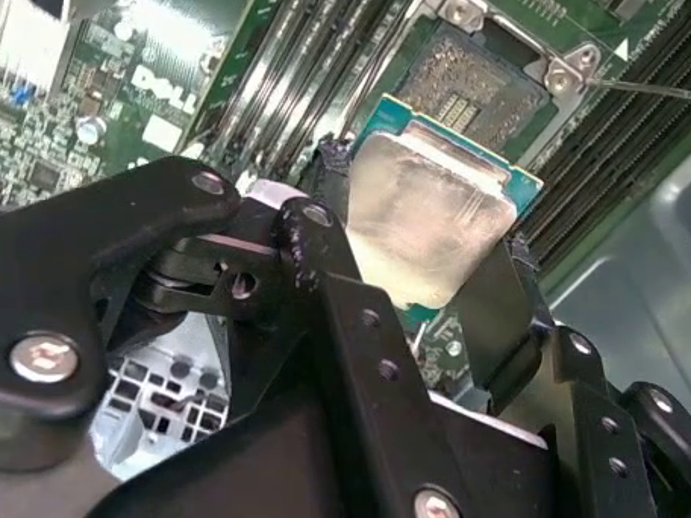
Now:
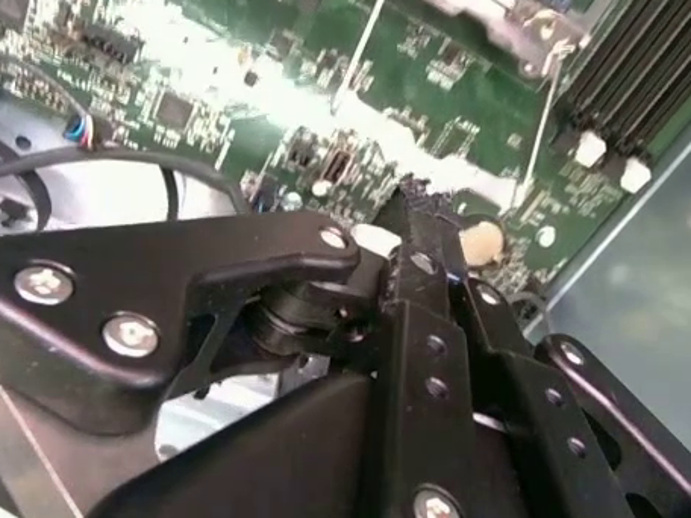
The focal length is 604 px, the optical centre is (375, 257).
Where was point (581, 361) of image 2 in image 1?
on the gripper
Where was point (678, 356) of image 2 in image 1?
hidden
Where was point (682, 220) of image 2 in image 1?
hidden
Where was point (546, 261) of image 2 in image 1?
[454, 365]
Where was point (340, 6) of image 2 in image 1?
hidden
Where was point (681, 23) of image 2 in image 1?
[551, 215]
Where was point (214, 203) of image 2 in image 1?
hidden
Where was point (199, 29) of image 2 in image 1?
hidden
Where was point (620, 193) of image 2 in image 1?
hidden
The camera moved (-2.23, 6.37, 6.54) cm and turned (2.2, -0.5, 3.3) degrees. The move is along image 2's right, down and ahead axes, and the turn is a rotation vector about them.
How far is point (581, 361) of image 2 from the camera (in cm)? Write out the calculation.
Same point in image 1: it moves with the camera, so can't triangulate
Depth: about 11.7 cm
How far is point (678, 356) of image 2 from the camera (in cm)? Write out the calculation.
Same point in image 1: hidden, so can't triangulate
Depth: about 26.1 cm
